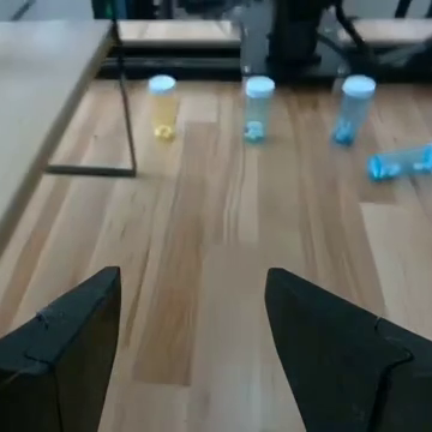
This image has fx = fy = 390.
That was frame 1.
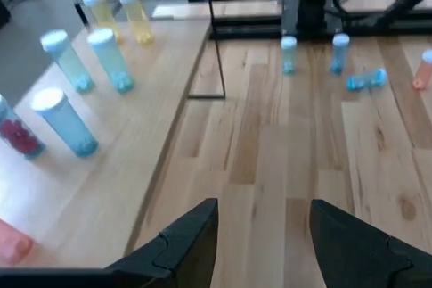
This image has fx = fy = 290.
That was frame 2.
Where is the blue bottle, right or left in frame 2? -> left
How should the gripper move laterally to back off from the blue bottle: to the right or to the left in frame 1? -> left
